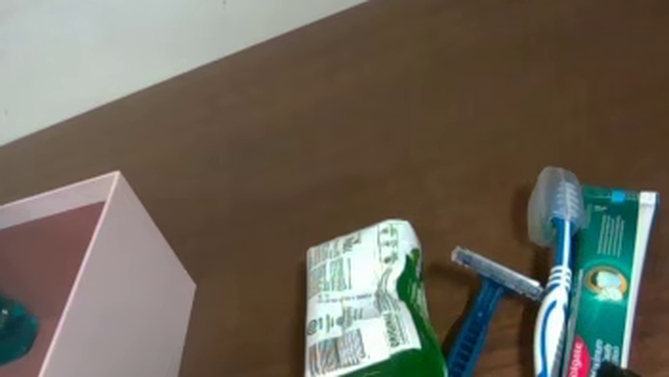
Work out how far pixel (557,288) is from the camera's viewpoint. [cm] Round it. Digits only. 27
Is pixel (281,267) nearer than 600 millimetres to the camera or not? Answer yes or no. Yes
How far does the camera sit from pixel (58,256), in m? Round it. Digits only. 0.34
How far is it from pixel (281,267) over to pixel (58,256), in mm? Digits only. 131
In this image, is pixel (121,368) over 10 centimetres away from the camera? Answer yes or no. Yes
